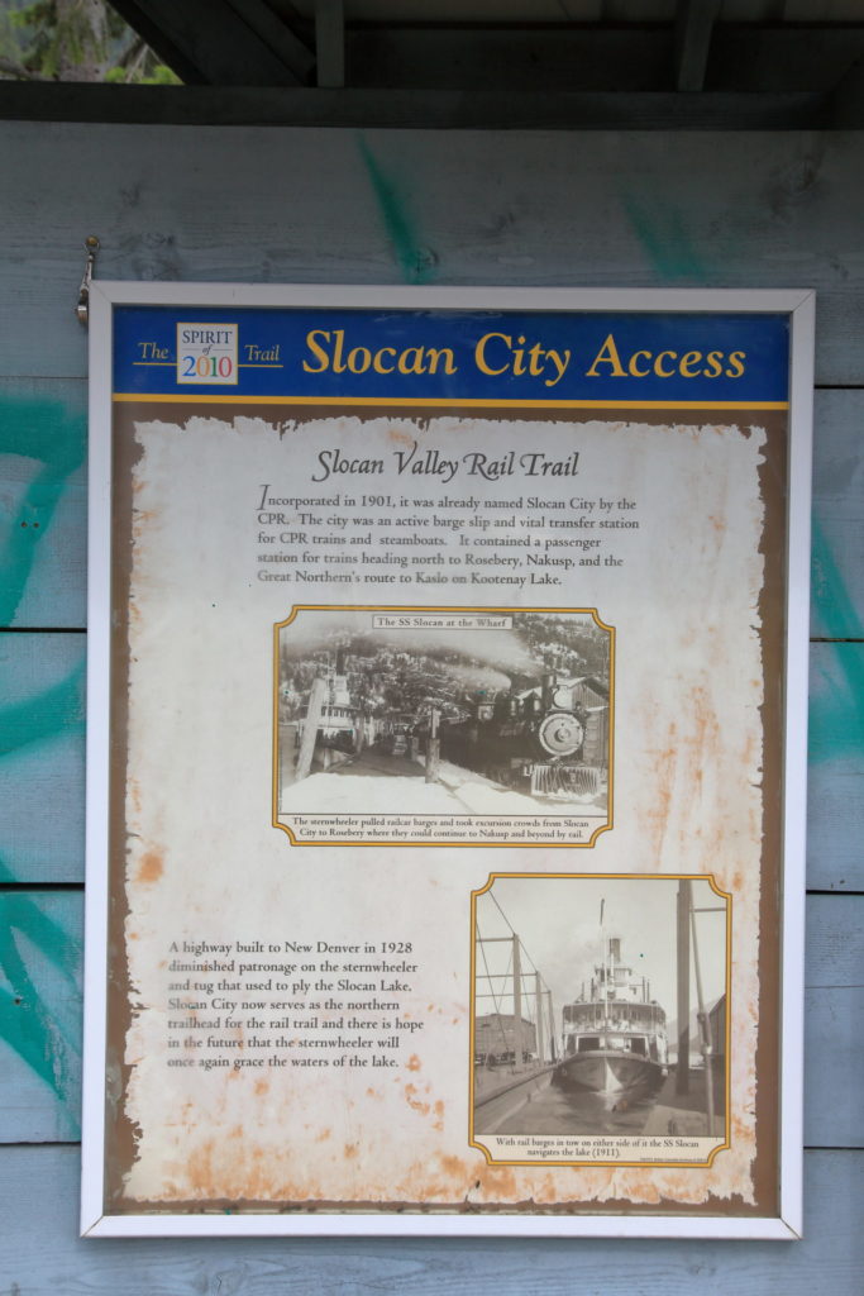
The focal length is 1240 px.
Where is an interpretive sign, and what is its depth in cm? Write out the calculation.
Pixel: (445, 763)
Edge pixels: (433, 1230), (452, 290)
Span in the image = √((452 - 433)² + (1230 - 290)²) = 940 px
Physical span ≈ 85.0 cm
Distance from the camera = focal length × physical span / span in the image = 1240 × 85.0 / 940 = 112.1 cm
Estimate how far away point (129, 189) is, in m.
1.118
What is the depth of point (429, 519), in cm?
111.9
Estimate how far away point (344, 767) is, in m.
1.116
